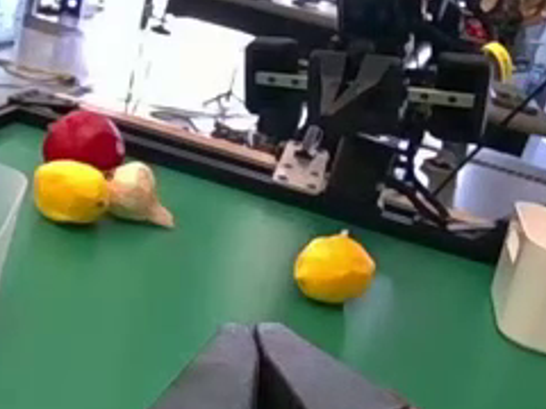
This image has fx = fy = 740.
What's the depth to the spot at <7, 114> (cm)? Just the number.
76
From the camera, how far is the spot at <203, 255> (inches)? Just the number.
23
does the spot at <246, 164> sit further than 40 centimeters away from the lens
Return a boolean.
true
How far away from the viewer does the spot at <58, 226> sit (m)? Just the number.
0.56
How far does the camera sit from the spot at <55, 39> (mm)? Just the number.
4202
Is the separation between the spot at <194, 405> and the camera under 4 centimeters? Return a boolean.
false
